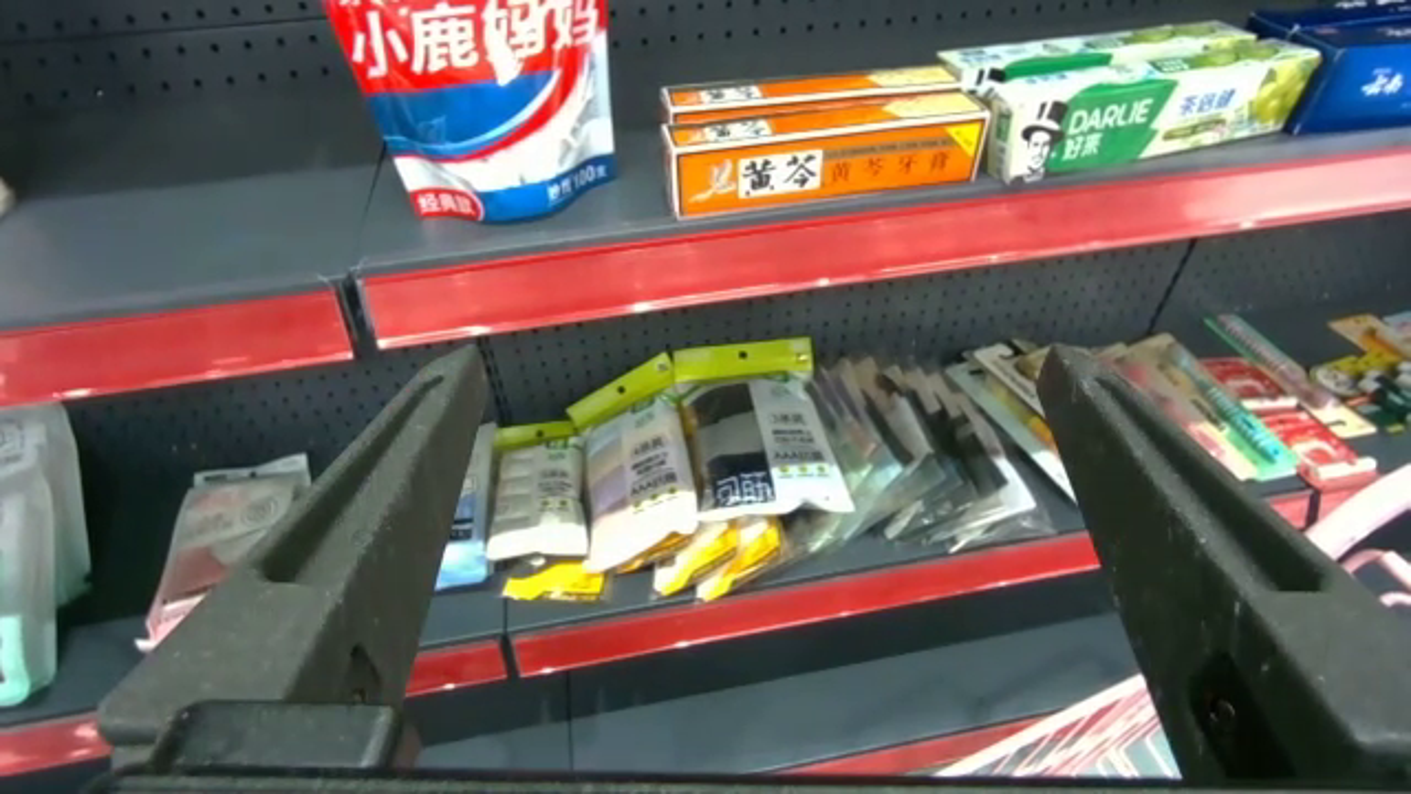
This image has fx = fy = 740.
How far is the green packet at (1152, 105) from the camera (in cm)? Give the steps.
Real span ≈ 5.8 cm
Endpoints: (1146, 64), (1160, 153)
Span in the image = √((1160 − 1146)² + (153 − 64)²) = 90 px
Distance = focal length × real span / span in the image = 740 × 5.8 / 90 = 47.7 cm
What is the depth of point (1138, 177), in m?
0.459
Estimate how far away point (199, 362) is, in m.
0.409
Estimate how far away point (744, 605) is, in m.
0.716
